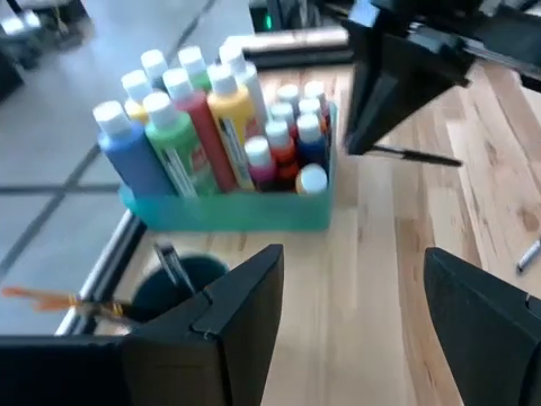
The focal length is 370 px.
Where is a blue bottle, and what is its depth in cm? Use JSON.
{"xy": [124, 144], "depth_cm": 37.2}
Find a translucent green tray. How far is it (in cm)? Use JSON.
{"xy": [234, 212], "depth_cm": 42.4}
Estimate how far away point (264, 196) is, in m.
0.40
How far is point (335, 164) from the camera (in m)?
0.49
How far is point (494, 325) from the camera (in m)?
0.07
